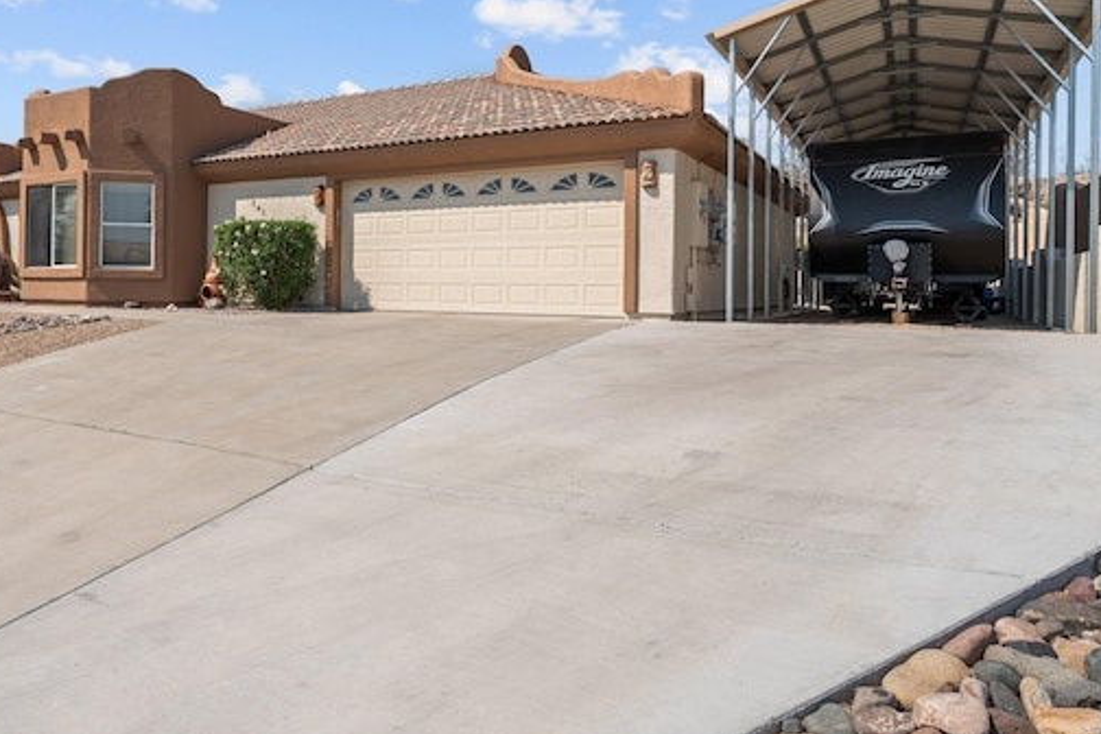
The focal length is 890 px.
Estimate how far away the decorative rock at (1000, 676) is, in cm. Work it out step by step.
Edges: (973, 666), (1020, 680)
True size: about 17.4 cm
Size in the image = sqrt((1020 - 973)^2 + (680 - 666)^2) = 49 px
Depth = focal length * true size / size in the image = 890 * 17.4 / 49 = 316.0 cm
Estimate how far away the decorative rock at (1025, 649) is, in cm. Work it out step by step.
Edges: (1002, 644), (1051, 648)
True size: about 18.7 cm
Size in the image = sqrt((1051 - 1002)^2 + (648 - 644)^2) = 49 px
Depth = focal length * true size / size in the image = 890 * 18.7 / 49 = 339.7 cm
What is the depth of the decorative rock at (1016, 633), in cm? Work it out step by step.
Edges: (992, 626), (1045, 641)
True size: about 21.3 cm
Size in the image = sqrt((1045 - 992)^2 + (641 - 626)^2) = 55 px
Depth = focal length * true size / size in the image = 890 * 21.3 / 55 = 344.7 cm
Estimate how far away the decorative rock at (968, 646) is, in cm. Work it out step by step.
Edges: (989, 623), (959, 660)
True size: about 17.8 cm
Size in the image = sqrt((989 - 959)^2 + (660 - 623)^2) = 48 px
Depth = focal length * true size / size in the image = 890 * 17.8 / 48 = 330.0 cm
